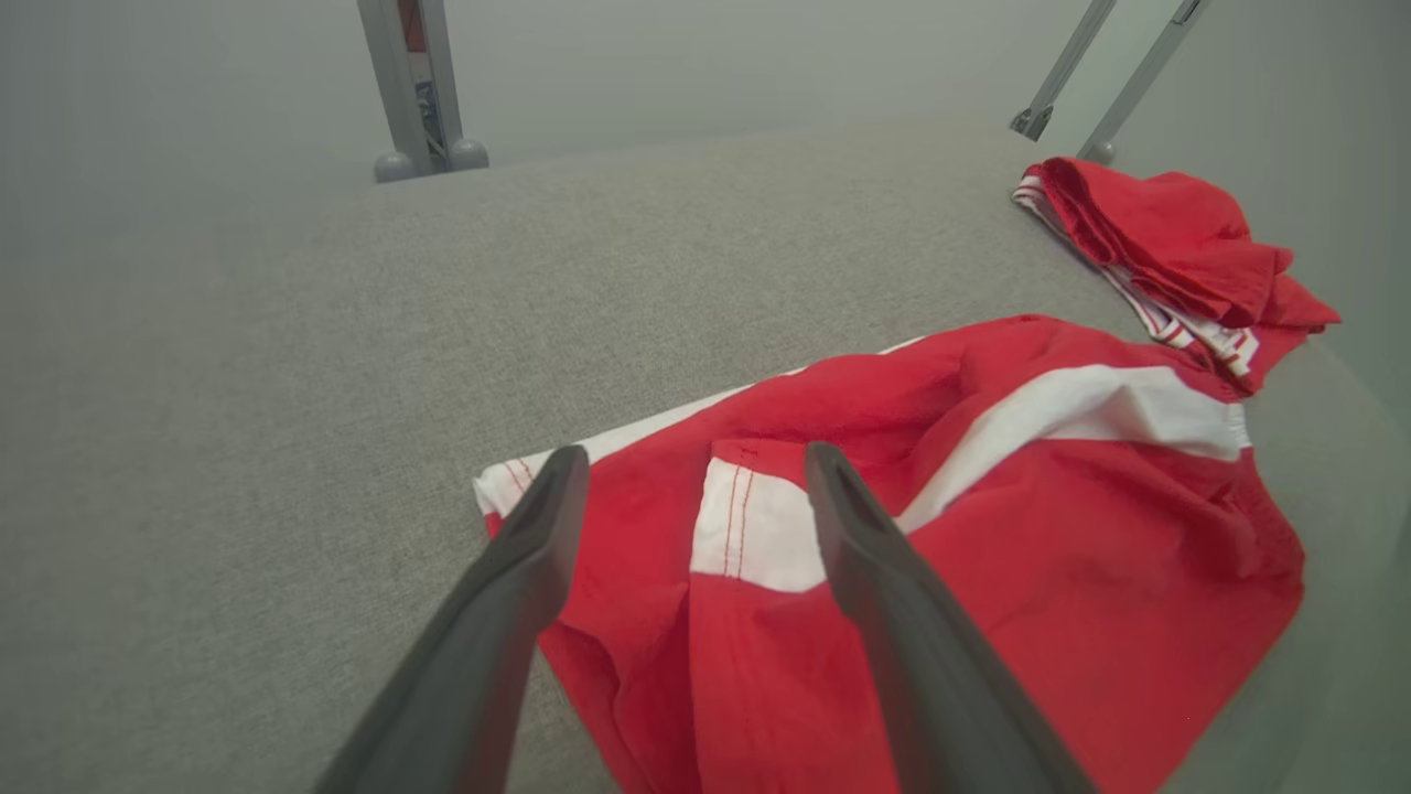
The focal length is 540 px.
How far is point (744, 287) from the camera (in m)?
0.287
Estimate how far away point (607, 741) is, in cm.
15.5
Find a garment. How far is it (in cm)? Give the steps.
Location: (1159, 229)
Endpoints: (1088, 162), (1283, 355)
Apparent span = sqrt((1283 - 1088)**2 + (355 - 162)**2) = 274 px
True span ~ 18.7 cm
Depth = focal length * true span / apparent span = 540 * 18.7 / 274 = 36.9 cm
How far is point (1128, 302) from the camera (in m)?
0.352
